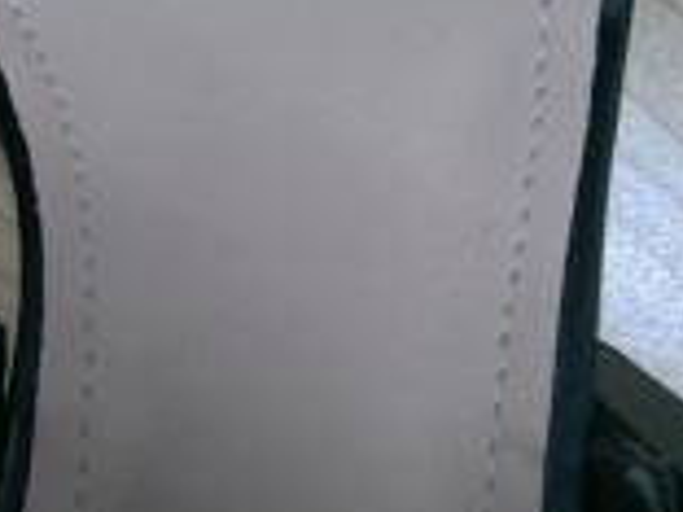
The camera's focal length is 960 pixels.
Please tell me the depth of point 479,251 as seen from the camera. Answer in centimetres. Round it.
Around 8 centimetres.
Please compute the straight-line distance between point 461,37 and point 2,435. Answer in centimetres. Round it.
They're about 5 centimetres apart.
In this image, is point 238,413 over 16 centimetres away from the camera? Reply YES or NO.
NO.
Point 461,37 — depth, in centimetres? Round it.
Estimated at 9 centimetres.
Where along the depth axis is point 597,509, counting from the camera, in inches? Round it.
3 inches.
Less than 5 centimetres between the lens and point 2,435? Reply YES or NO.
NO.
